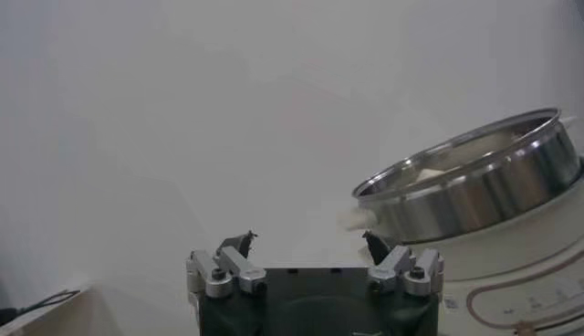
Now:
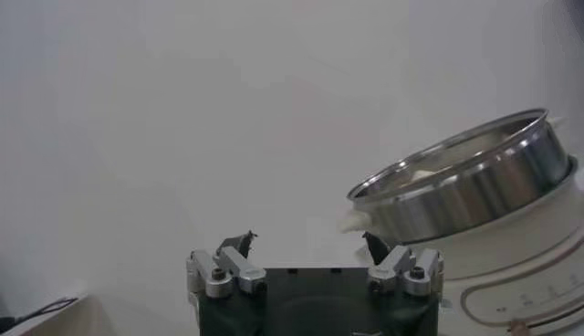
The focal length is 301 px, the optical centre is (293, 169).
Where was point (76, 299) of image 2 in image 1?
[77, 292]
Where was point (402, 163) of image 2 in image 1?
[408, 161]
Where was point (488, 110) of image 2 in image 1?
[494, 109]
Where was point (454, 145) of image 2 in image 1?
[462, 144]
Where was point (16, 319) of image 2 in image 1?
[18, 310]
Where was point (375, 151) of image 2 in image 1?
[379, 149]
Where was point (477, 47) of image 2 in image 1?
[485, 45]
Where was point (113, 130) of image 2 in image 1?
[116, 123]
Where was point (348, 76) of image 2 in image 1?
[353, 72]
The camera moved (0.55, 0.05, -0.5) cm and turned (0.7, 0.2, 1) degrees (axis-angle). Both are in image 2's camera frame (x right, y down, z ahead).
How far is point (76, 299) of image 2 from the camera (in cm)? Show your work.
Same point in image 1: (77, 292)
Lens distortion: small
Corrected for the turn = (77, 292) rotated by (-0.7, -0.2, -1) degrees = (77, 300)
Disparity in x = 77 - 76 = 1 px, too small to triangulate
Estimated depth ~ 67.1 cm
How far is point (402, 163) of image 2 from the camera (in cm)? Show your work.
Same point in image 1: (408, 161)
Lens distortion: small
Corrected for the turn = (408, 161) rotated by (-0.7, -0.2, -1) degrees = (407, 163)
Disparity in x = 407 - 402 = 5 px, too small to triangulate
Estimated depth ~ 56.7 cm
